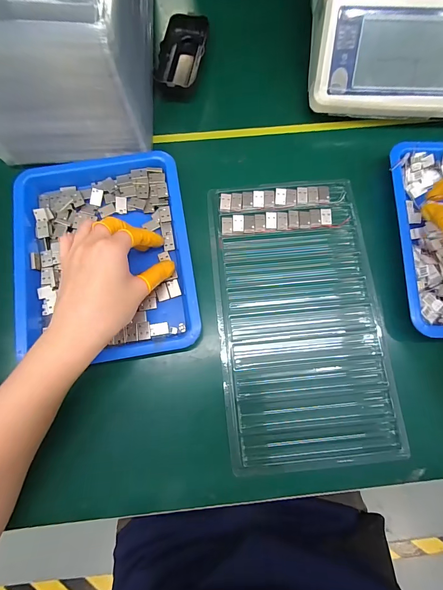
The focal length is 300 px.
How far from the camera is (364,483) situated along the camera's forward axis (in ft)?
0.924

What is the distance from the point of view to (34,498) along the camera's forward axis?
0.884 ft

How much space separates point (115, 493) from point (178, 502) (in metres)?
0.059

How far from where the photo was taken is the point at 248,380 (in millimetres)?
296

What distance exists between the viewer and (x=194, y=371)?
303 mm

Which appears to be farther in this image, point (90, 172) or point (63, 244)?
point (90, 172)

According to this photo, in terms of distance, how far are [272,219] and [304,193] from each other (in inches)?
1.92

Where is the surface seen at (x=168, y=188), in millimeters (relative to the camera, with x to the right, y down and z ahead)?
(-58, -115, 324)

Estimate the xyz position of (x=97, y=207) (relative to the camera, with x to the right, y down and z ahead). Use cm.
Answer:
(-13.7, -9.7, 33.2)

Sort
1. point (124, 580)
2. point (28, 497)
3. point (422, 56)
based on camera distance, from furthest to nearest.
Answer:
point (124, 580) > point (422, 56) > point (28, 497)

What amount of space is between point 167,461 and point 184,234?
22.4 cm

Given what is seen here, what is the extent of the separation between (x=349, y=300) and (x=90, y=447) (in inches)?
11.63

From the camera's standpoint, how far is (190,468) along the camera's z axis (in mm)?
286

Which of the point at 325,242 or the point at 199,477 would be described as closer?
the point at 199,477

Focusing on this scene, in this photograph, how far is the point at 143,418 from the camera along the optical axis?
0.298 metres

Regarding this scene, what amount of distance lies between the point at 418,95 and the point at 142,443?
1.555 feet

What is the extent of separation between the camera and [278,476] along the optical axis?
275mm

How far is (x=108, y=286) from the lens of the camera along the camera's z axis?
0.238m

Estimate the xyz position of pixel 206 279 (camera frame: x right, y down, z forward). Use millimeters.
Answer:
(-17, -17, 330)

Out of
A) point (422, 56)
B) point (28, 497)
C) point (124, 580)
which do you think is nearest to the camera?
point (28, 497)

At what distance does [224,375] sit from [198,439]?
6.6 centimetres

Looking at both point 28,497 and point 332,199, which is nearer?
point 28,497

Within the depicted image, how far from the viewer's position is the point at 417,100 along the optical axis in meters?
0.335
